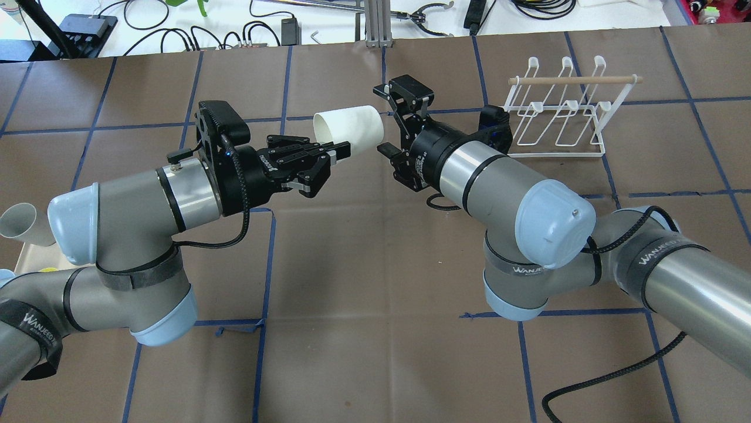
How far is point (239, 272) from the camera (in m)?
0.841
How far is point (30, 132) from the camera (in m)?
1.033
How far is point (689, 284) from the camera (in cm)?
36.3
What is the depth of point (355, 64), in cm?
105.0
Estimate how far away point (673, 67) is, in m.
0.991
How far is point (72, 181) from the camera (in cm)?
95.5
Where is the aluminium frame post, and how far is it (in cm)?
(378, 32), 102.7 cm
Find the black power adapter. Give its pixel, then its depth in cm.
(290, 29), 121.6 cm
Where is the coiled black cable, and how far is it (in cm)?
(540, 9), 120.8 cm
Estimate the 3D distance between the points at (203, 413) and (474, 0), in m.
1.252
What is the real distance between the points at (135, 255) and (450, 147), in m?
0.357
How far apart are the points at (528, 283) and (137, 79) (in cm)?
110.7
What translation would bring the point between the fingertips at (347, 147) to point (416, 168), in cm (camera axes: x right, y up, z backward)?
8.9, -3.5, 6.6
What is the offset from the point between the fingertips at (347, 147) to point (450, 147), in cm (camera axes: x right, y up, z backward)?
12.5, -1.3, 9.1
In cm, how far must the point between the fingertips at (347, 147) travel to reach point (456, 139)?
16.2
